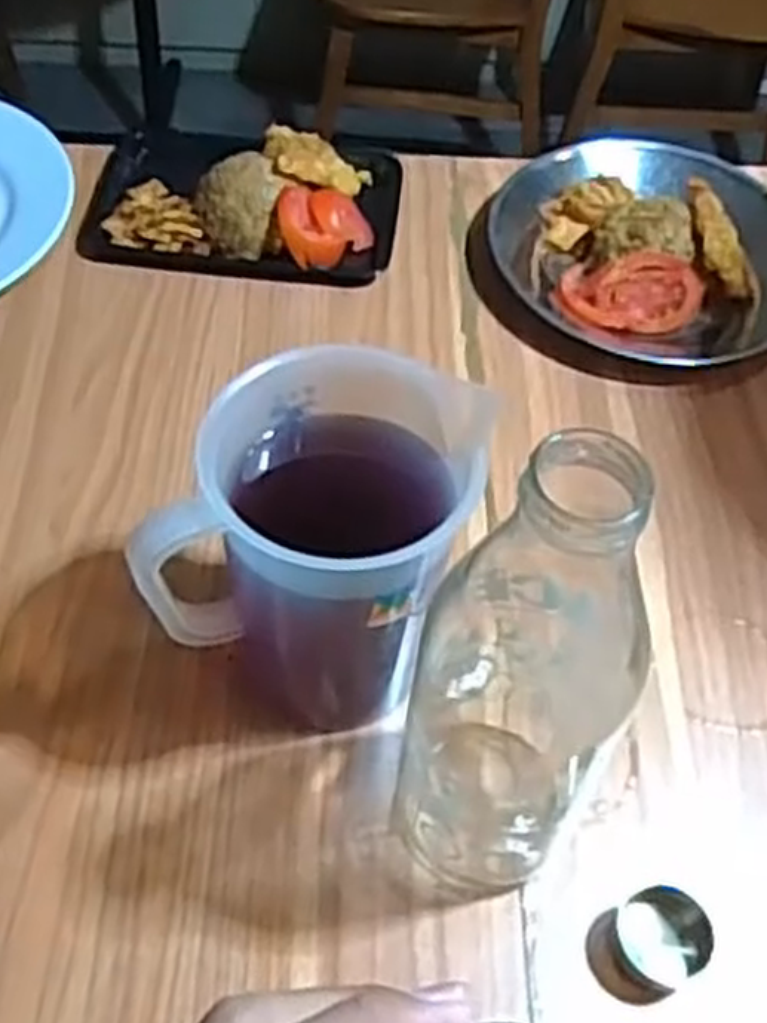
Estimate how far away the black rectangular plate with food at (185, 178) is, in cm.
81.2
